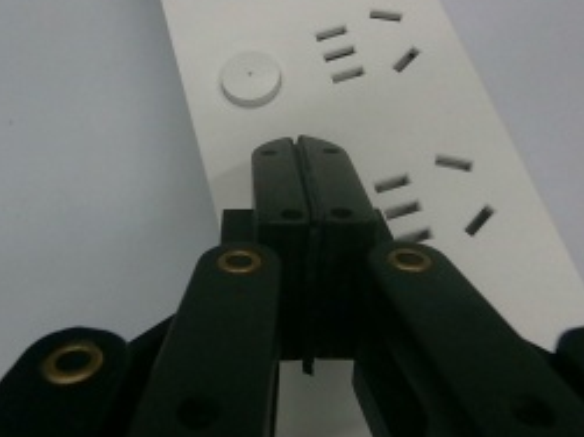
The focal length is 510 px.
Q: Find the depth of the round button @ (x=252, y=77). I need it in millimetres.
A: Around 125 mm.
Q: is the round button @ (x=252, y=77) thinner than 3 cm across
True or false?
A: True
